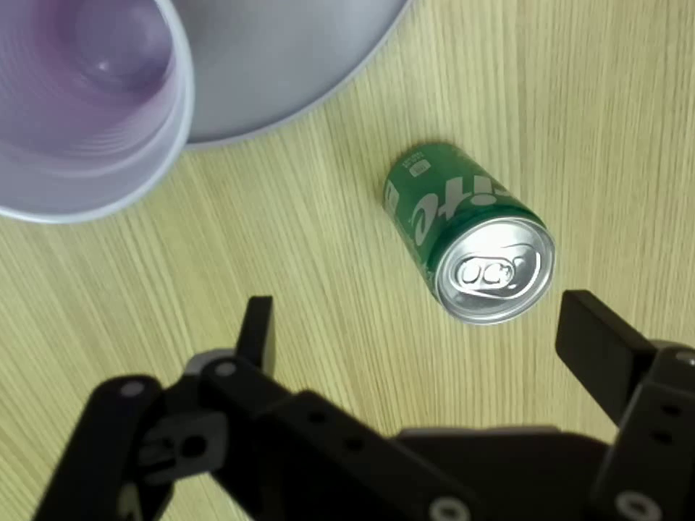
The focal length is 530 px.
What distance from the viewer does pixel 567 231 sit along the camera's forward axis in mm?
356

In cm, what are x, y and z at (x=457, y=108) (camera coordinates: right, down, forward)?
(6.2, -8.6, 30.2)

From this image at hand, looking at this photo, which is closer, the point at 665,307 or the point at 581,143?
the point at 581,143

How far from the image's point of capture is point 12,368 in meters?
0.33

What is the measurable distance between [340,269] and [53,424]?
0.23 m

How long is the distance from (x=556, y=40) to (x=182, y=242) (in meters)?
0.24

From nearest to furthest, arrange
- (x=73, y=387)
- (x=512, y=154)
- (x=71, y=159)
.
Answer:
1. (x=71, y=159)
2. (x=512, y=154)
3. (x=73, y=387)

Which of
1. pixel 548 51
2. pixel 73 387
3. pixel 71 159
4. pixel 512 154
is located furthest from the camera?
pixel 73 387

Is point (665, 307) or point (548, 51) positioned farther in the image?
point (665, 307)

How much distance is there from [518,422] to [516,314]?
0.23 metres

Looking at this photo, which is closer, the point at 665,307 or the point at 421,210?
the point at 421,210

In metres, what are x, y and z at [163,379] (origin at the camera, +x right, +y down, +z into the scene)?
(-0.126, 0.081, 0.355)

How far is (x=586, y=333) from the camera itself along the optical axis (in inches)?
5.85

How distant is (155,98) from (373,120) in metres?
0.12

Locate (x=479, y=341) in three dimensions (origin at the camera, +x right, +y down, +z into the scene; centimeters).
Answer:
(9.5, 5.8, 38.8)

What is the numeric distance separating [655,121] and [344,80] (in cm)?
19.7

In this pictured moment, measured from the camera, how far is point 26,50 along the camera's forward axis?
217 millimetres

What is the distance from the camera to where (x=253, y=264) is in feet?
1.07

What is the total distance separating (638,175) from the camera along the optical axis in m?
0.34

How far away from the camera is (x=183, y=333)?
1.118 ft

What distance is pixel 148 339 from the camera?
338 mm

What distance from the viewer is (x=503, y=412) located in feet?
1.41

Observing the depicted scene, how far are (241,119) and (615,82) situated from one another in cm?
21.4
